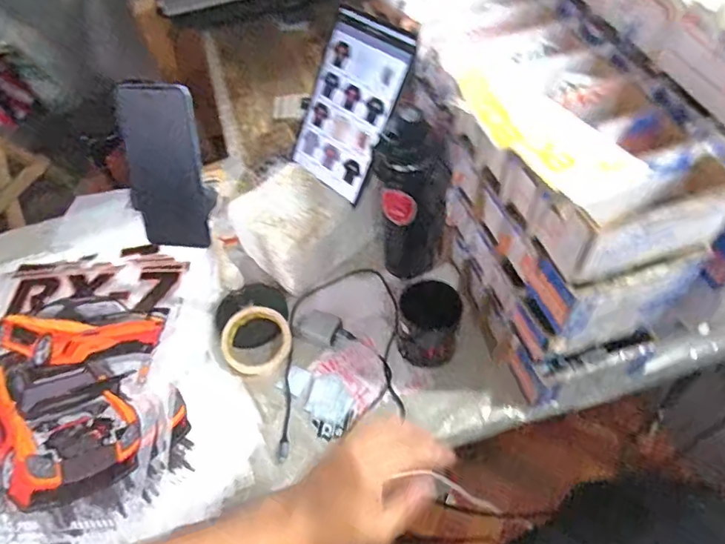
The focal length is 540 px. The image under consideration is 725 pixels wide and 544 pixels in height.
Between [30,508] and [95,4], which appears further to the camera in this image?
[95,4]

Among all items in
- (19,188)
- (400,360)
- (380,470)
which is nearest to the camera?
(380,470)

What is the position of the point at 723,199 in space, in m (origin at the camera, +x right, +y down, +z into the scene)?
(0.324, -0.065, 0.484)

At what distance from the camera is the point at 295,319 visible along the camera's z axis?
0.826 m

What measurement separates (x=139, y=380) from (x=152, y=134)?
1.238 feet

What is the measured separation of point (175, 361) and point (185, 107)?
399 mm

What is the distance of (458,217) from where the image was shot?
2.575 feet

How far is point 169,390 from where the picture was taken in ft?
2.468

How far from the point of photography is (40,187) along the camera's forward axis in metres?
2.482

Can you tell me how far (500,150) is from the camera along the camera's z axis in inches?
21.45

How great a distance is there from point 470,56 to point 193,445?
0.602 metres

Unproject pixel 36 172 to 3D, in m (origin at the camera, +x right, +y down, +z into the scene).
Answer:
(-1.513, -0.463, 2.498)

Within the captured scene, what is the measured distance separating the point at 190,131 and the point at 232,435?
399mm

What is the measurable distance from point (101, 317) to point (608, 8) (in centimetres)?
83.4

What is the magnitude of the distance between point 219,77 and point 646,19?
39.90 inches

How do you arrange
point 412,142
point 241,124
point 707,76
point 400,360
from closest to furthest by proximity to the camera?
point 707,76
point 412,142
point 400,360
point 241,124

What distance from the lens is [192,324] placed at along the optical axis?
2.732ft

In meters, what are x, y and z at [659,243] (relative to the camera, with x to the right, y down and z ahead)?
(0.275, -0.026, 0.499)

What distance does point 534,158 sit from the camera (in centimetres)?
50.7

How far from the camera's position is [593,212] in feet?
1.510

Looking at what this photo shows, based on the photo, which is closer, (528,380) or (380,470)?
(380,470)

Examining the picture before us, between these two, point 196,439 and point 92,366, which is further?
point 92,366

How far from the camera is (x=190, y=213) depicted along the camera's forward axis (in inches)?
23.29
